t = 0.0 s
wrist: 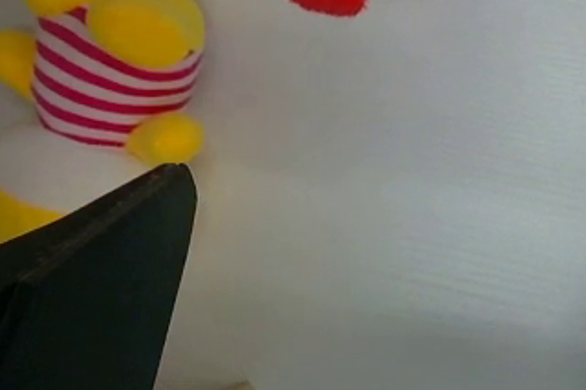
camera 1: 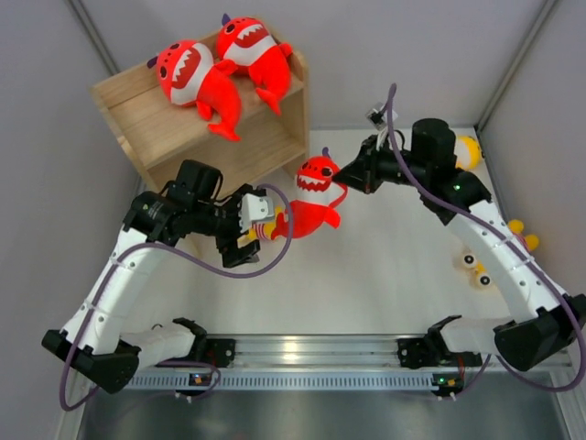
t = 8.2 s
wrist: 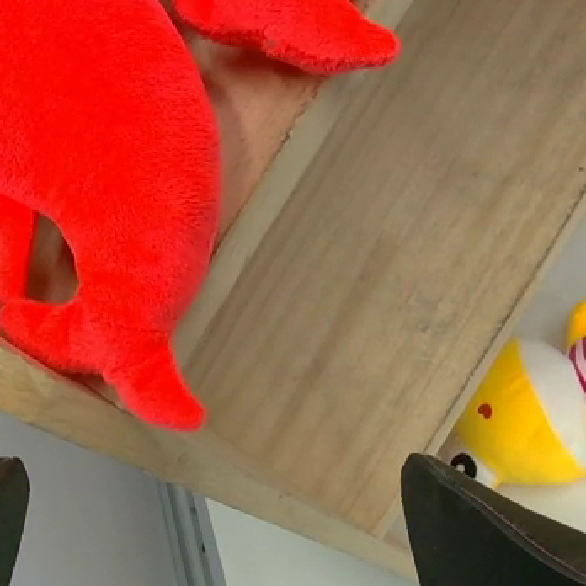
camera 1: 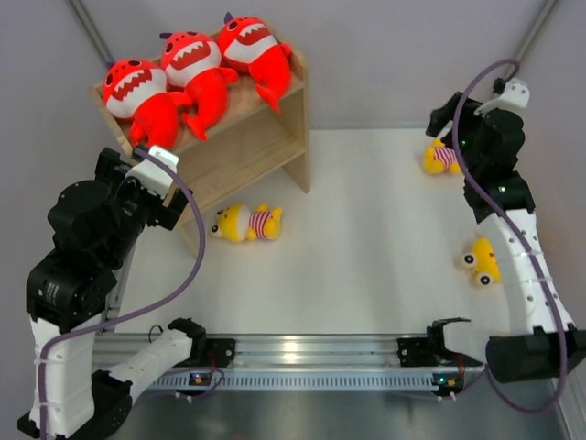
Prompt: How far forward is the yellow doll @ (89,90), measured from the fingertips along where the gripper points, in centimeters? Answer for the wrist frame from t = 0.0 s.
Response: 13.7

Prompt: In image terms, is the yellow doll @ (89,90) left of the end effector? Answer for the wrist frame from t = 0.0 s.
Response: yes

